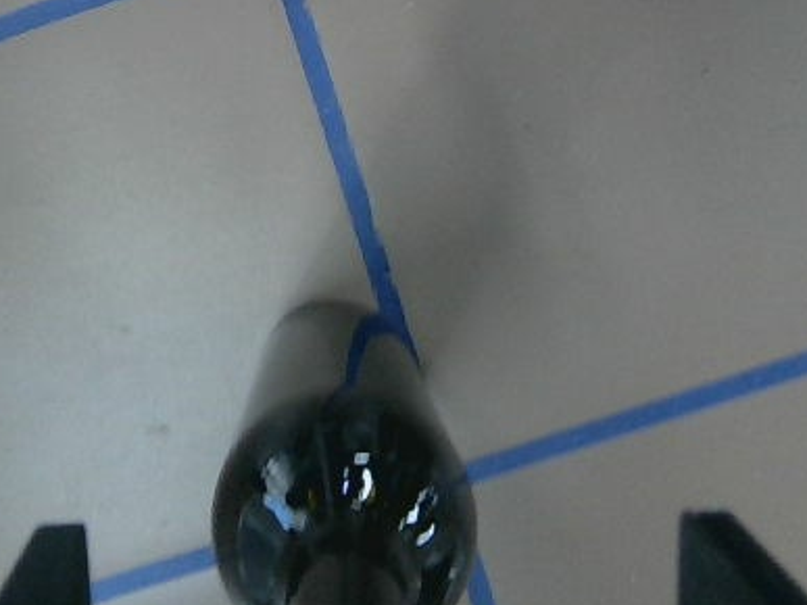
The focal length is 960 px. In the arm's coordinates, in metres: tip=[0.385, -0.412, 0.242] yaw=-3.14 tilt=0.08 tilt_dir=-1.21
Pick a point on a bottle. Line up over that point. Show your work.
Bottle: pixel (345, 510)
Spot straight below the gripper: (361, 387)
Offset right in the picture ≈ -0.005 m
Offset up in the picture ≈ -0.025 m
Picture right, in the arm's axes = (cos(yaw), sin(yaw)) = (cos(-3.14), sin(-3.14)) = (-1.000, -0.002)
Picture up, in the arm's axes = (-sin(yaw), cos(yaw)) = (0.002, -1.000)
Move = offset right * picture right + offset up * picture up = -0.005 * (-1.000, -0.002) + (-0.025) * (0.002, -1.000) = (0.005, 0.025) m
Target = tip + move = (0.385, -0.412) + (0.005, 0.025) = (0.390, -0.387) m
Distance to move = sqrt(0.005^2 + 0.025^2) = 0.025 m
Lined up before moving (within 0.02 m)? 0.025 >= 0.02, so no
